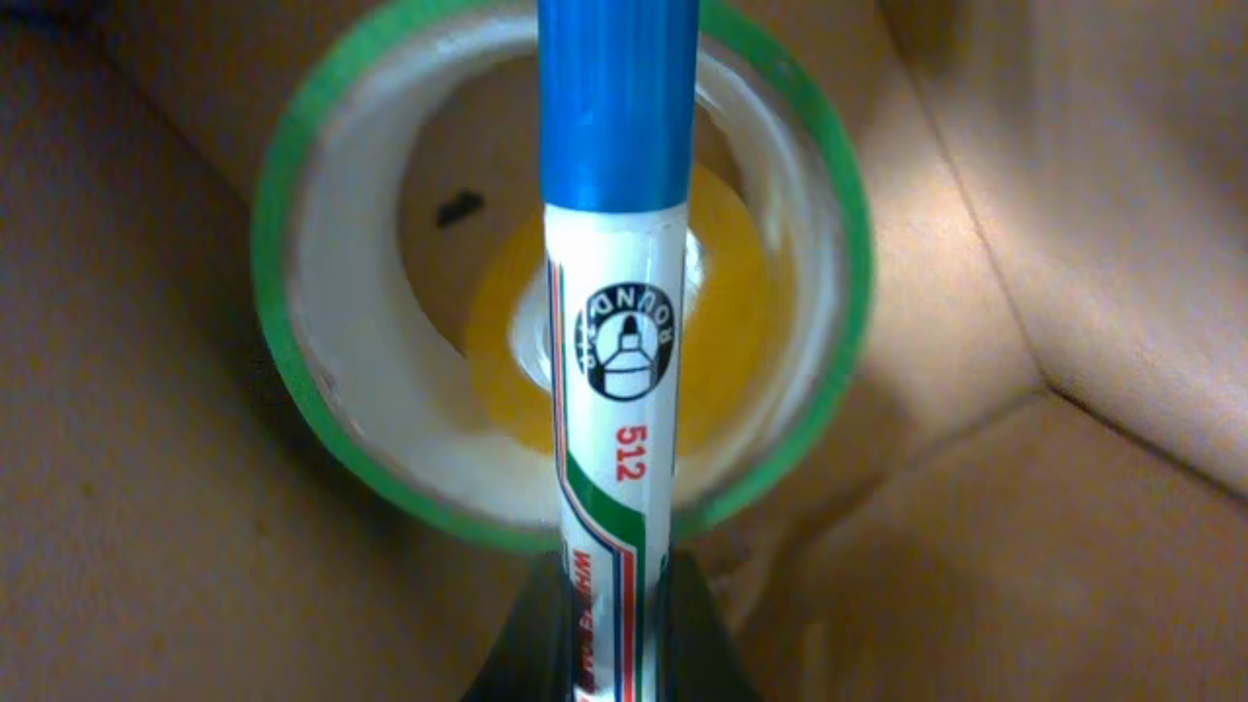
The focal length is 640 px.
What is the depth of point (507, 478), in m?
0.116
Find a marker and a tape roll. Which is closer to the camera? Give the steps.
Marker: pixel (617, 45), depth ≈ 5.6 cm
Tape roll: pixel (293, 221), depth ≈ 8.9 cm
Compare the depths: 5.6 < 8.9
Closer: marker
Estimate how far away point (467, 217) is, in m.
0.138
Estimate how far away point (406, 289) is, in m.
0.140
